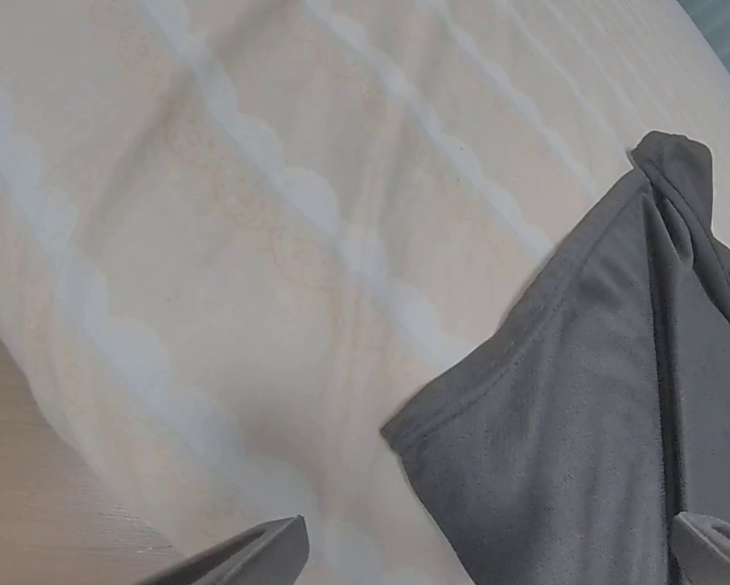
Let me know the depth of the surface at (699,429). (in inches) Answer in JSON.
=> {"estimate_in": 6.6}
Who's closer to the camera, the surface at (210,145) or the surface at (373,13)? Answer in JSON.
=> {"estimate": "surface at (210,145)"}
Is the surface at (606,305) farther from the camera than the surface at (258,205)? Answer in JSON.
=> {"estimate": true}
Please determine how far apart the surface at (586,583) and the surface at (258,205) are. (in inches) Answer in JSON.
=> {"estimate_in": 7.5}
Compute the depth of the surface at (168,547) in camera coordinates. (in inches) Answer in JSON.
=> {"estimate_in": 4.1}
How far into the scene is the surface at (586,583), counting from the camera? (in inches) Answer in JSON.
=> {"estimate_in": 4.7}
